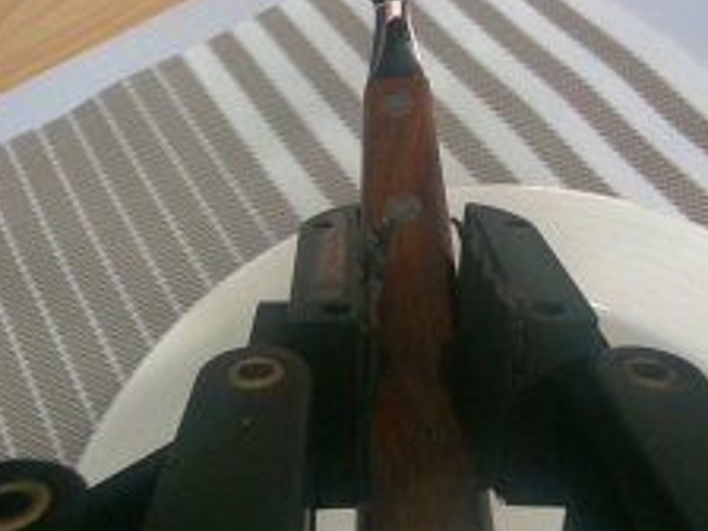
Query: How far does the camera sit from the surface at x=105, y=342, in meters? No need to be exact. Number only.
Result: 0.22
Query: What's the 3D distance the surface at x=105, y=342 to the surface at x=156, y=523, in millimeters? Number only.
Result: 176
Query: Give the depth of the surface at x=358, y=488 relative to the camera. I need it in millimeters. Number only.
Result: 85
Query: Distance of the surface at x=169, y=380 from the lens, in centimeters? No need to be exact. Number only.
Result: 18
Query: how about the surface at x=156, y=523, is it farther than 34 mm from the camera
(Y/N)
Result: Y
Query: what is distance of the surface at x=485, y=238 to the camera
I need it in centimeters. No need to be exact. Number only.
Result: 10
